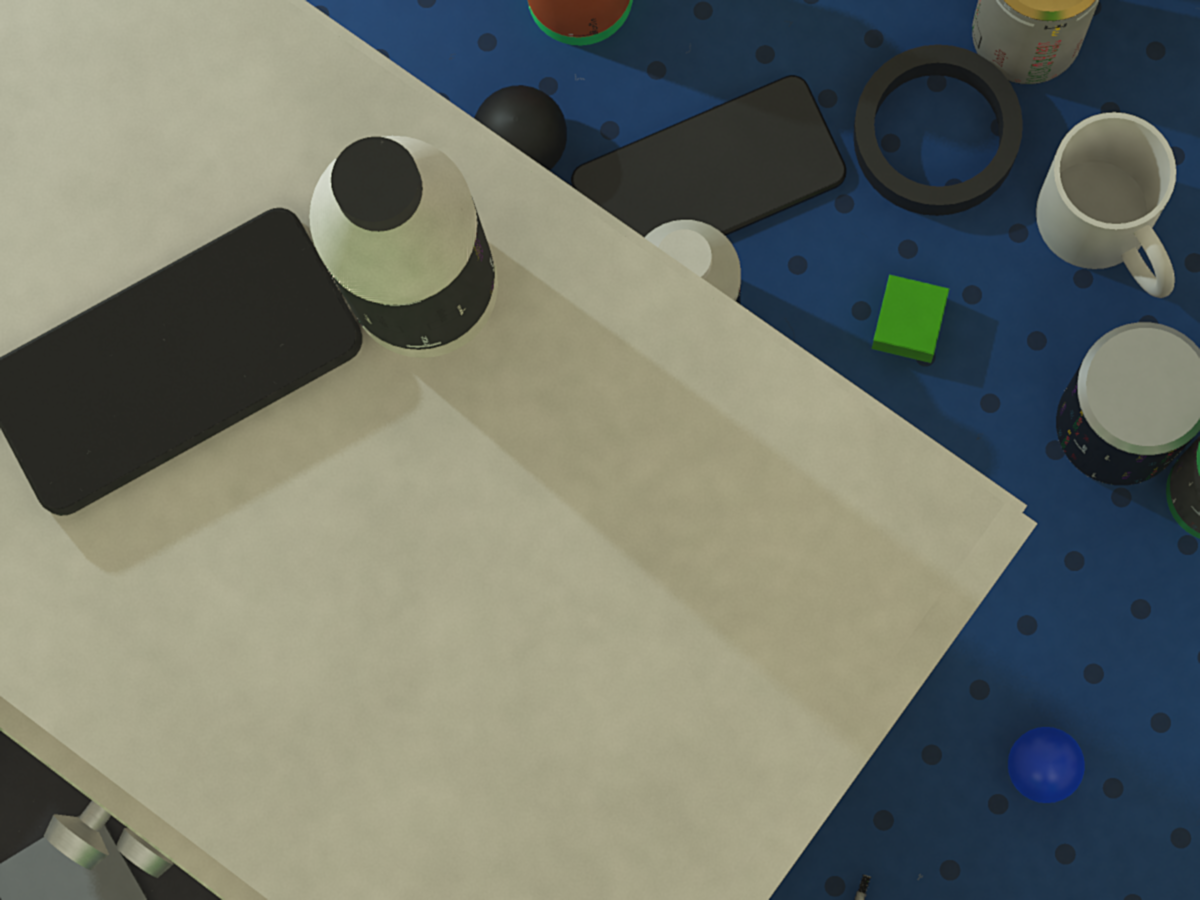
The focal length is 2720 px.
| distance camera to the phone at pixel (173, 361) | 1.06m |
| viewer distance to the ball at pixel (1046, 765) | 1.52m |
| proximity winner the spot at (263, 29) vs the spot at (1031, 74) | The spot at (263, 29) |
